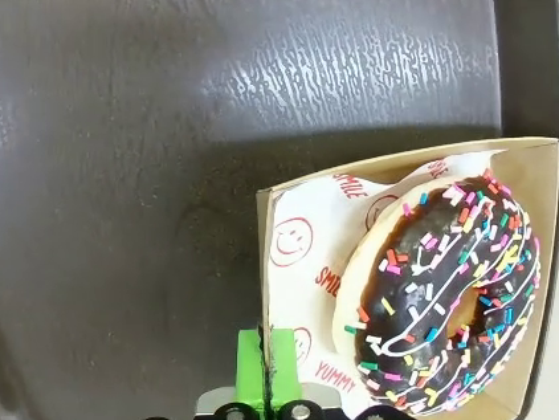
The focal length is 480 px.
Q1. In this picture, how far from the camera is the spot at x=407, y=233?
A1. About 15.1 cm.

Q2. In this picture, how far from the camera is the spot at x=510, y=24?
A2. About 17.7 cm.

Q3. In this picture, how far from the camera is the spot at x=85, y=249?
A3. About 19.2 cm.

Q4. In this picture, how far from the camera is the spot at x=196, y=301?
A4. About 20.5 cm.

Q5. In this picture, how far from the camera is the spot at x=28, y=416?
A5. About 21.6 cm.

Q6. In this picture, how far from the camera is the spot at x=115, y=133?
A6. About 17.9 cm.

